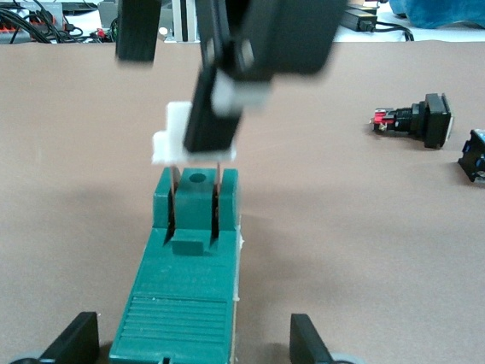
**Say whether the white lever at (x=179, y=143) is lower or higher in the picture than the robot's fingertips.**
Higher.

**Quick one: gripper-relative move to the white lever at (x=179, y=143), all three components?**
6 mm to the left; 93 mm up; 3 mm back.

